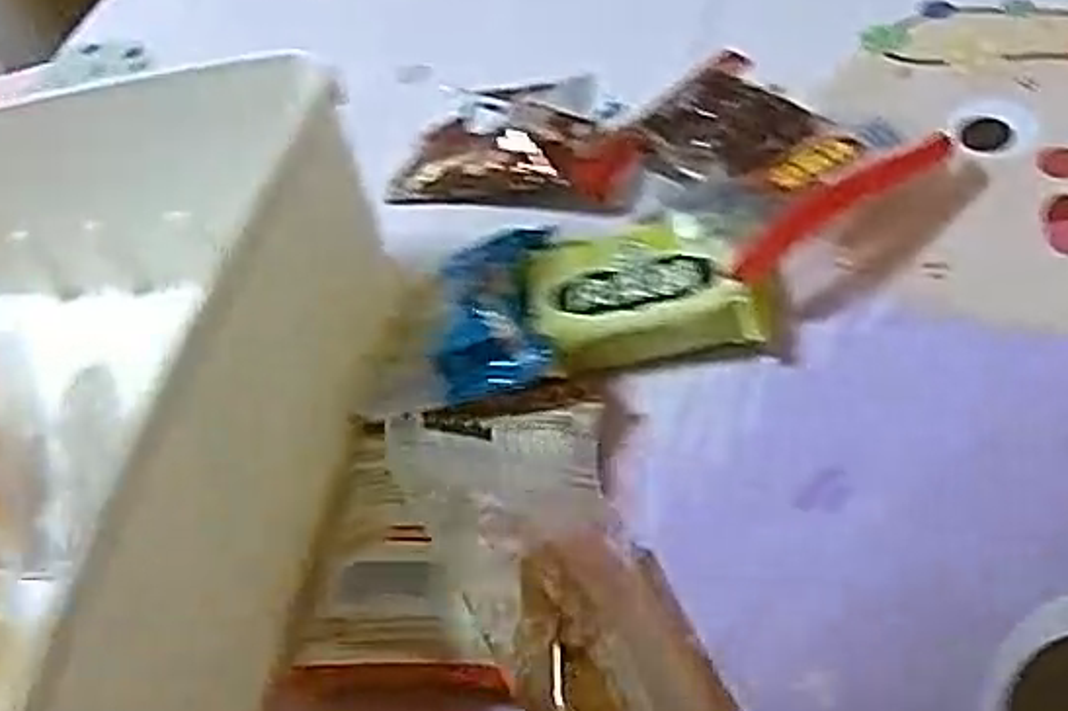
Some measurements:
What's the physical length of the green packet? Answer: Approximately 58 mm
